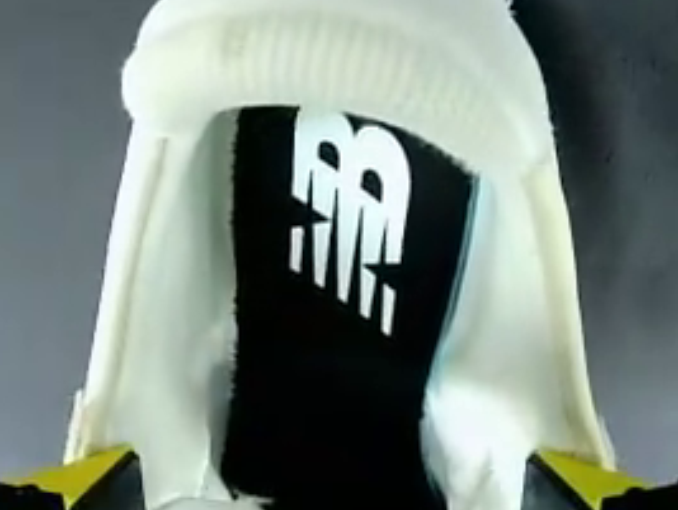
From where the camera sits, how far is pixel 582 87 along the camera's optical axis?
5.84 inches

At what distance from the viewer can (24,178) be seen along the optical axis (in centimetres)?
16.9

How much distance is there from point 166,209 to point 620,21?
144mm

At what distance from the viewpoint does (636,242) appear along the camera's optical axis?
0.165 metres

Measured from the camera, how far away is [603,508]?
0.238 feet

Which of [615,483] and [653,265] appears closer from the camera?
[615,483]

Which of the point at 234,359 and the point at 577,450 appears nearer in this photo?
the point at 577,450

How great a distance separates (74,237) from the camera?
176 millimetres

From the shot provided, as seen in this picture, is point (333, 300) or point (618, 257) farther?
point (618, 257)

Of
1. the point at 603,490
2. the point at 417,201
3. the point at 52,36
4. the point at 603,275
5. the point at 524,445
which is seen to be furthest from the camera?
the point at 603,275

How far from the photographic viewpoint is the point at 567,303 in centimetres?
9.5

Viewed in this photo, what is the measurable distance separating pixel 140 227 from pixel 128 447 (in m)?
0.046

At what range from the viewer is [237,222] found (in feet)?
0.440

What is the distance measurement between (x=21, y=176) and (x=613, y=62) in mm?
205

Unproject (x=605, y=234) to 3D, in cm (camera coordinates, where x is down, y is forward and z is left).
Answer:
(-0.7, 16.5, -9.0)

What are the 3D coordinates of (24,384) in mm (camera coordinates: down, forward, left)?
(58, 204, 141)

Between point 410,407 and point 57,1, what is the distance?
0.556ft

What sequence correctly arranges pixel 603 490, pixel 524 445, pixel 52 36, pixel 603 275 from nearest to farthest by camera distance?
pixel 603 490, pixel 524 445, pixel 52 36, pixel 603 275

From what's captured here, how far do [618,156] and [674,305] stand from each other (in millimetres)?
65

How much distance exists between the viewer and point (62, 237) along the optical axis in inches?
6.95

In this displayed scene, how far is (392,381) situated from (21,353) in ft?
0.530

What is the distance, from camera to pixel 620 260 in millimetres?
168

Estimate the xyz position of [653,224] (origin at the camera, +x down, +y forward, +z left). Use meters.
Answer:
(-0.011, 0.162, -0.109)
